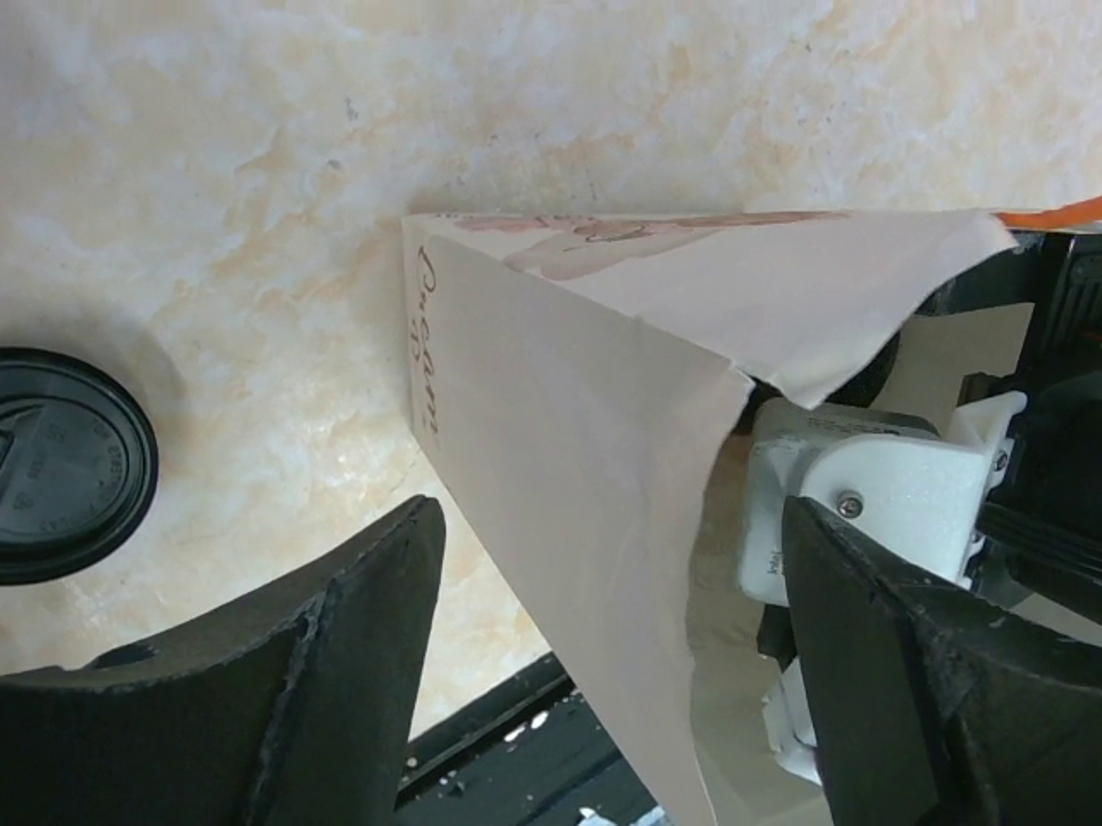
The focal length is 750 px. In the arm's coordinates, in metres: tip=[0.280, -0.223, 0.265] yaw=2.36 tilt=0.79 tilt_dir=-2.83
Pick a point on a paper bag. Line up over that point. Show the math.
Paper bag: at (600, 326)
Spot straight below the gripper: (609, 509)
Offset right in the image ≈ 0.001 m
Offset up in the image ≈ 0.036 m
Image right, in the arm's axes = (cos(yaw), sin(yaw)) = (cos(2.36), sin(2.36)) = (-0.710, 0.704)
Image up, in the arm's axes = (-sin(yaw), cos(yaw)) = (-0.704, -0.710)
Move = offset right * image right + offset up * image up = 0.001 * (-0.710, 0.704) + 0.036 * (-0.704, -0.710) = (-0.026, -0.025) m
New position = tip + move = (0.280, -0.223) + (-0.026, -0.025) = (0.254, -0.248) m
Distance to move = sqrt((-0.026)^2 + (-0.025)^2) = 0.036 m
Lined up to begin with (within 0.02 m)? 0.036 >= 0.02, so no
